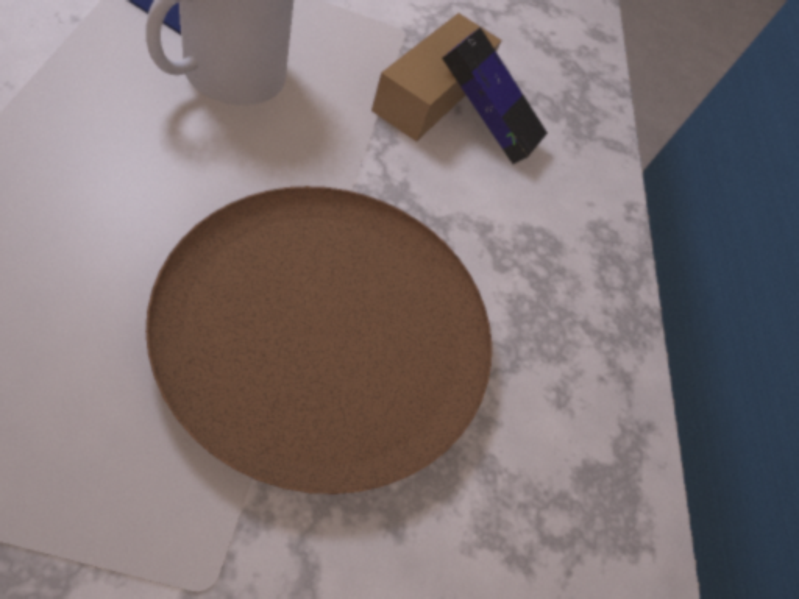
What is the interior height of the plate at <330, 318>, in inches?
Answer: 0.5 in
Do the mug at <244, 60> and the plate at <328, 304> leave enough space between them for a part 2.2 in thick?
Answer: yes
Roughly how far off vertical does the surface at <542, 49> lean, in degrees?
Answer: 90 deg
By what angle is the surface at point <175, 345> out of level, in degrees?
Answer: 20 deg
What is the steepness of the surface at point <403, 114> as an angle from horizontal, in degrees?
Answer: 90 deg
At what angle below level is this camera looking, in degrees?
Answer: 56 deg
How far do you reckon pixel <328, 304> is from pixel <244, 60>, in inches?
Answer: 8.0 in
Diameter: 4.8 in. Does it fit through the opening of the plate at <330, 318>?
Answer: yes
